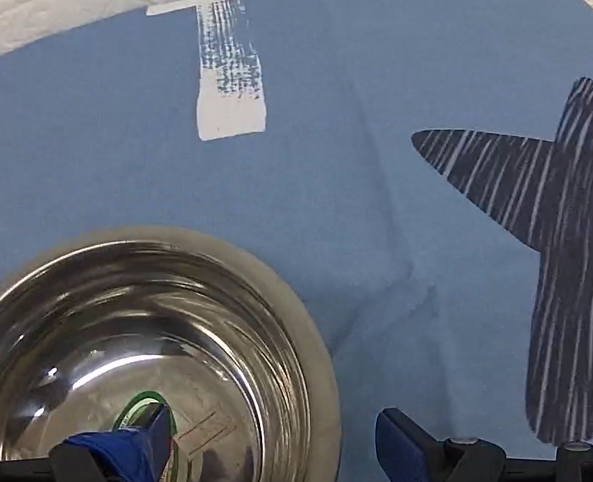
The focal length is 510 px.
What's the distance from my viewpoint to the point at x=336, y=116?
approximately 26.9 cm
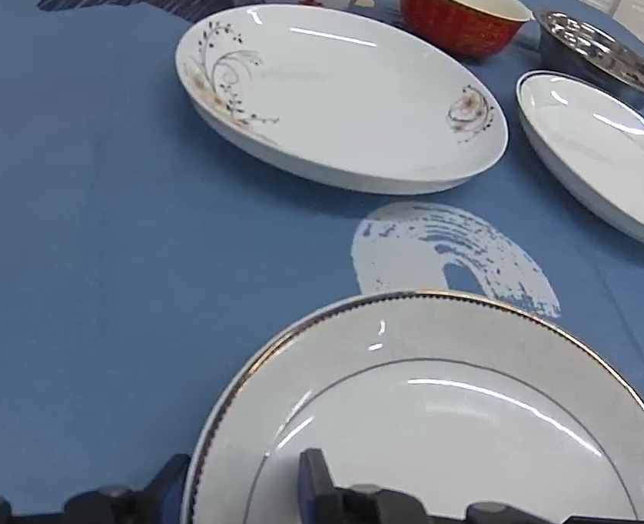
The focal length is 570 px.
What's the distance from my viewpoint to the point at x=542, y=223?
approximately 30.4 cm
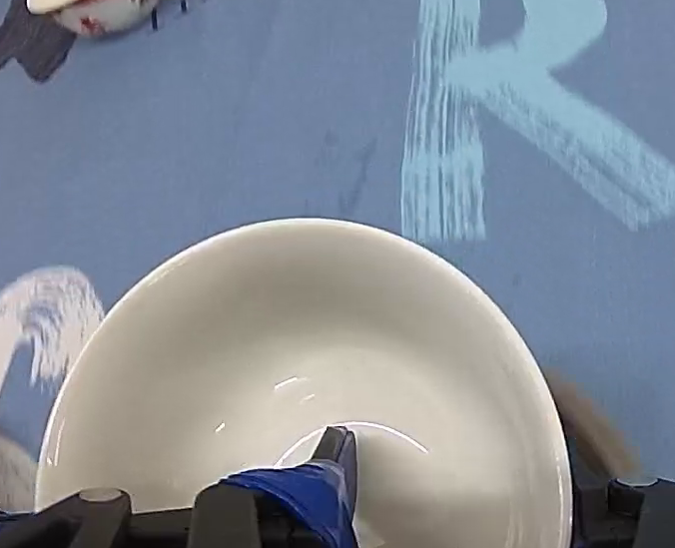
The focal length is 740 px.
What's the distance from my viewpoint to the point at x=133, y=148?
approximately 38.9 cm
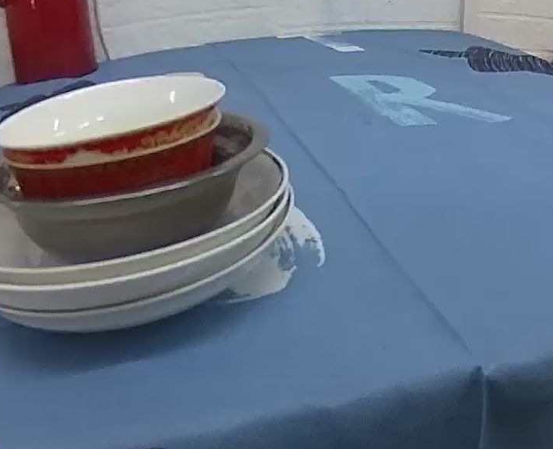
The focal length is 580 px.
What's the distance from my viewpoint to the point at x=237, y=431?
approximately 19.5 cm
